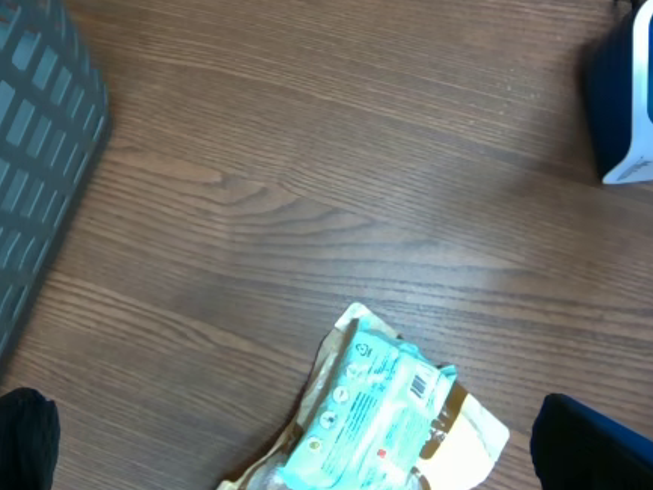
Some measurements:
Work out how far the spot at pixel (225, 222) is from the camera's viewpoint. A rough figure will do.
0.40 meters.
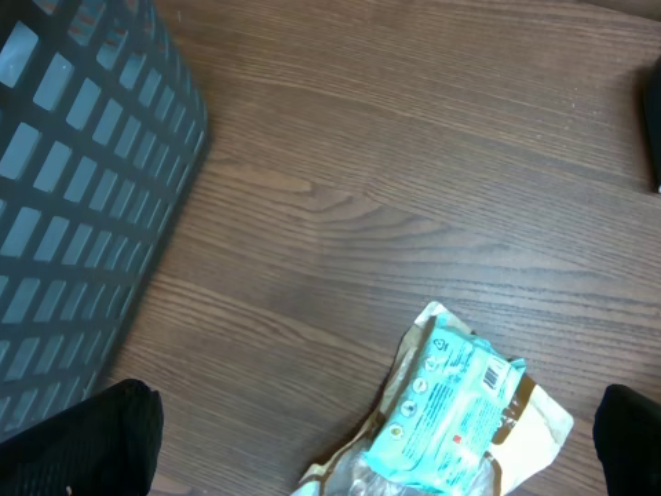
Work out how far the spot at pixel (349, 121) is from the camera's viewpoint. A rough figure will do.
0.42 meters.
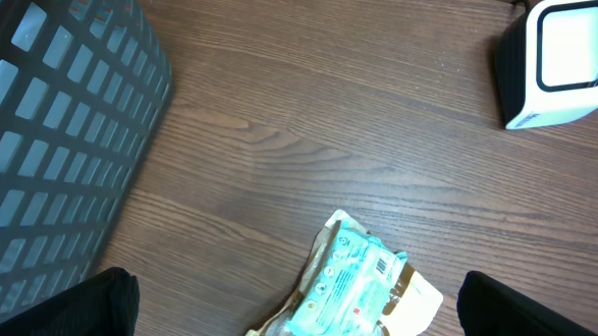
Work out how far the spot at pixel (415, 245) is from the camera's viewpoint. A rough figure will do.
0.39 meters.
